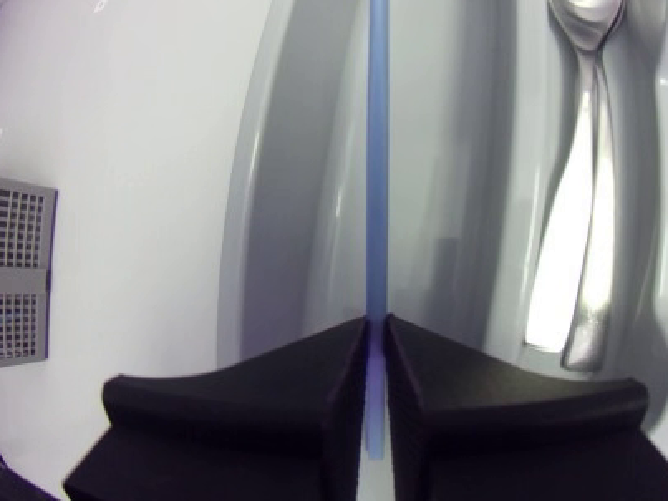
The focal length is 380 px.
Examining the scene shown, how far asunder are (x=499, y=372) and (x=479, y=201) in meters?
0.094

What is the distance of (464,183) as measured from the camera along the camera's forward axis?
0.460ft

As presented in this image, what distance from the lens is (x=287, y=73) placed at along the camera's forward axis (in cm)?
11.7

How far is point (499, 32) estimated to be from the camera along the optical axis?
127 millimetres

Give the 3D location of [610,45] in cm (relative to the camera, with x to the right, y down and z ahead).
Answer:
(12.1, -9.1, 11.5)

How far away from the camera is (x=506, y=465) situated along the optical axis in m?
0.038

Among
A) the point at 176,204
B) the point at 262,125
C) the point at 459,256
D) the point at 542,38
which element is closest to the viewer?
the point at 542,38

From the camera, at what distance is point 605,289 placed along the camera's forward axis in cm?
11.9

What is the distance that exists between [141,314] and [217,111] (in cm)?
12.1

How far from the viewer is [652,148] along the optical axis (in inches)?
3.90

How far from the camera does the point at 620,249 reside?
11.6cm

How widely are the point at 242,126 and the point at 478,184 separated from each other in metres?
0.090

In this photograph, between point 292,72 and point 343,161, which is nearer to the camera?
point 292,72

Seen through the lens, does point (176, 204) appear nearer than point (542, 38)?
No

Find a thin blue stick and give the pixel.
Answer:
[375,146]

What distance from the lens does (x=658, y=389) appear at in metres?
0.079

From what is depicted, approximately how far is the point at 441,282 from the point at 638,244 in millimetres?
81

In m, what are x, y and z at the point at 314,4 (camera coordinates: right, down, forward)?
(-0.010, -0.092, 0.121)
